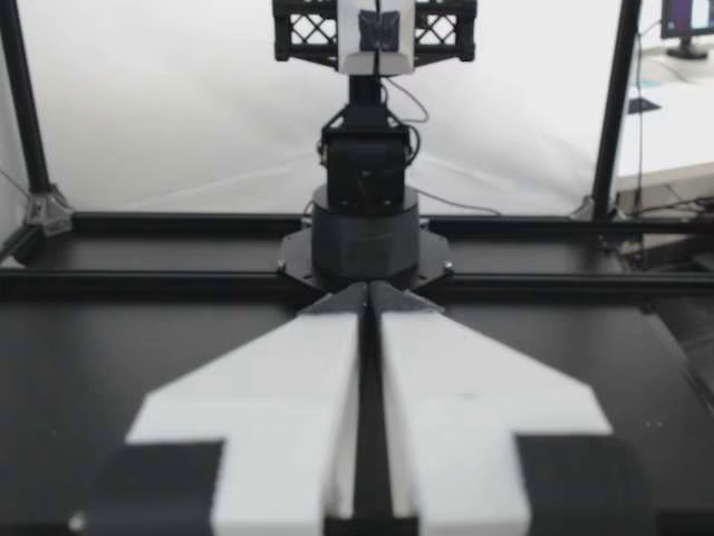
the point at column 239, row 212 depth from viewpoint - 93.7 cm
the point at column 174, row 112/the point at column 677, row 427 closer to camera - the point at column 677, row 427
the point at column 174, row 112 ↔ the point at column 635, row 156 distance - 71.9 cm
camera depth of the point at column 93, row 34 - 89.2 cm
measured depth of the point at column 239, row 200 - 101.1 cm
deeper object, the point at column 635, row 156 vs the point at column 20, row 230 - the point at column 635, row 156
